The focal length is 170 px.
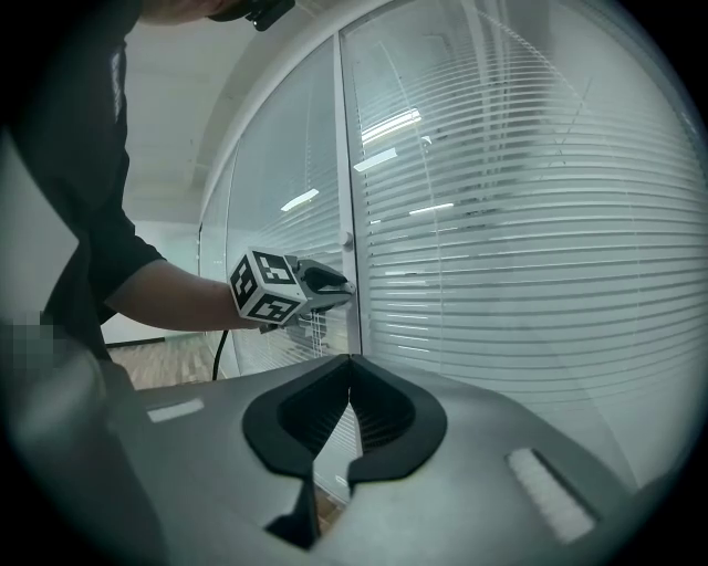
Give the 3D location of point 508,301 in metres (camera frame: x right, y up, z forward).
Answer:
(0.203, -0.031, 0.175)

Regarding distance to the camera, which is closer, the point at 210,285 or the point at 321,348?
the point at 210,285

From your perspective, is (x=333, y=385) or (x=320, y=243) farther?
(x=320, y=243)

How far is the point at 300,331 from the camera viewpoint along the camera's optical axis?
41.0cm

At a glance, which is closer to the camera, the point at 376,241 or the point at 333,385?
the point at 333,385

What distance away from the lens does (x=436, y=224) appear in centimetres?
22.7

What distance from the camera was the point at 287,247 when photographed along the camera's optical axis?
44.0 centimetres

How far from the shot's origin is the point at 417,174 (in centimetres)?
23.9

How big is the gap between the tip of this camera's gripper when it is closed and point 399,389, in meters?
0.050

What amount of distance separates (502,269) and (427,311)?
0.399 feet

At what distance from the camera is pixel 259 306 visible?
0.588ft

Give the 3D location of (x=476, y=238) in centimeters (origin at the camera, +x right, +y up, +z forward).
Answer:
(16.6, 5.5, 19.7)

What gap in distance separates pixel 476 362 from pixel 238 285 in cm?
34.0

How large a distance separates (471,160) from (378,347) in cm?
34.4

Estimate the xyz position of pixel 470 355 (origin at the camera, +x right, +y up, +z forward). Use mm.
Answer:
(167, -112, 201)

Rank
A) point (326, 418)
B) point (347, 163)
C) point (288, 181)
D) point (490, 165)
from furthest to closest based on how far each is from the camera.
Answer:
point (288, 181) > point (347, 163) > point (490, 165) > point (326, 418)

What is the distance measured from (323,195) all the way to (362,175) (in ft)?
0.357

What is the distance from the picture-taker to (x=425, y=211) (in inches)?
9.27

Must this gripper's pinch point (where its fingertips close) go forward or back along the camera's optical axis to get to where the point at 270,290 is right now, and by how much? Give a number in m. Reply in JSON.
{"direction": "forward", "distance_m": 0.062}

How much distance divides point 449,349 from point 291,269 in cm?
26.5

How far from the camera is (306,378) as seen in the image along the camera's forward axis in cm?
7.2

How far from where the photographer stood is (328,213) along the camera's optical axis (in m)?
0.354

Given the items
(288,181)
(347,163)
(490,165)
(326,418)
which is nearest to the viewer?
(326,418)

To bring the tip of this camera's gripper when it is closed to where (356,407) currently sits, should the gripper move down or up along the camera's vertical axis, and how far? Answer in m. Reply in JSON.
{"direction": "down", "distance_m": 0.030}

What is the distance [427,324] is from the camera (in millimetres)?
238

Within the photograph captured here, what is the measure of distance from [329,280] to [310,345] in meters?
0.192

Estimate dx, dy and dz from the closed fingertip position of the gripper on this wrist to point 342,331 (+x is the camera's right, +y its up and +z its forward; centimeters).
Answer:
(-1.9, -5.6, 22.6)
